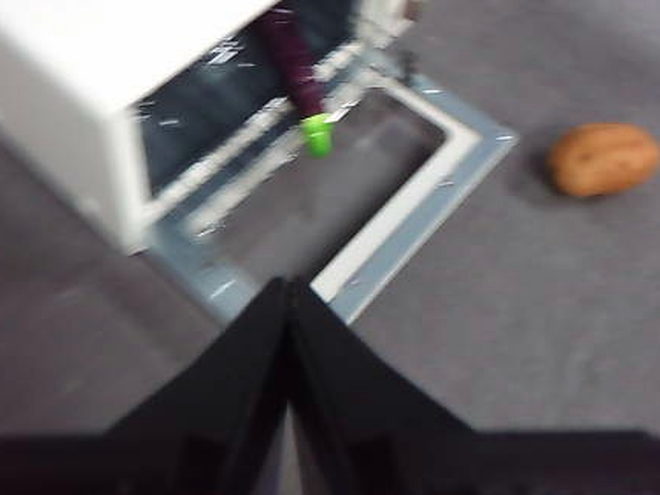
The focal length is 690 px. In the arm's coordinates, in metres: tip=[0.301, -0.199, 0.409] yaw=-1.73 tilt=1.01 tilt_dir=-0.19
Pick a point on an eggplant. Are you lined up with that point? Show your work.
Eggplant: at (290, 71)
Where the gripper would land if it went straight down: below the image
Gap right in the image: about 0.017 m
Gap up in the image: about 0.334 m
Image right, in the arm's axes = (cos(yaw), sin(yaw)) = (cos(-1.73), sin(-1.73)) = (-0.159, -0.987)
Image up, in the arm's axes = (-sin(yaw), cos(yaw)) = (0.987, -0.159)
Move = gap right * image right + gap up * image up = 0.017 * (-0.159, -0.987) + 0.334 * (0.987, -0.159) = (0.327, -0.070) m
Goal = tip + move = (0.301, -0.199) + (0.327, -0.070) = (0.628, -0.269) m
Length of the move = sqrt(0.327^2 + (-0.070)^2) = 0.334 m
Lined up (within 0.02 m)? 0.334 >= 0.02, so no
